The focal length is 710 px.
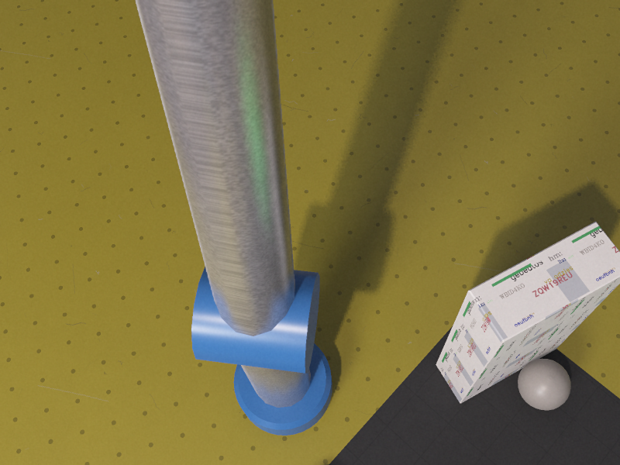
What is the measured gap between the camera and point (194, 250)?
0.648 meters

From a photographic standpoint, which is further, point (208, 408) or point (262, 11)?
point (208, 408)

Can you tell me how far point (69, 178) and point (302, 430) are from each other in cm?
33.0

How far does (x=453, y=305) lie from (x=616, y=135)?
23.6cm

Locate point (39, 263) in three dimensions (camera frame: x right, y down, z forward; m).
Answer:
(-0.246, 0.028, 0.651)

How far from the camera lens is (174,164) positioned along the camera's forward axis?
68.7 cm

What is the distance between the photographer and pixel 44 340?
0.620 m

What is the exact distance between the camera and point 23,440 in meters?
0.585

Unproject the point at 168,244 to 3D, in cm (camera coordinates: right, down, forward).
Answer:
(-12.9, 1.1, 65.2)

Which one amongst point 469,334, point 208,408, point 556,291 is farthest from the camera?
point 208,408

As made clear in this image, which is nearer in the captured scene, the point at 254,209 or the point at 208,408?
the point at 254,209

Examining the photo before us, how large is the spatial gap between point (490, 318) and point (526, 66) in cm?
38.1

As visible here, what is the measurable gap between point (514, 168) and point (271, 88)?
17.93 inches

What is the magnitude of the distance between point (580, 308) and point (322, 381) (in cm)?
20.4

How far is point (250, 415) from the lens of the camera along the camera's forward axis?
1.809 feet

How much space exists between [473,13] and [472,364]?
1.347ft

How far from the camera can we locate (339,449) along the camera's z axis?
569 millimetres

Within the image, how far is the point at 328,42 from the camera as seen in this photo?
2.426 ft

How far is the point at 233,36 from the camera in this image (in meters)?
0.228

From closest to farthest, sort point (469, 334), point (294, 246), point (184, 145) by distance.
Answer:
1. point (184, 145)
2. point (469, 334)
3. point (294, 246)

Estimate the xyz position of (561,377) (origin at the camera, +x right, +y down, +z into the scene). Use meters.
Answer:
(0.192, 0.111, 0.546)

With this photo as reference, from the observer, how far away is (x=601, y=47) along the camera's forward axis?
71.9cm

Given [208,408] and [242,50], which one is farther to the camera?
[208,408]
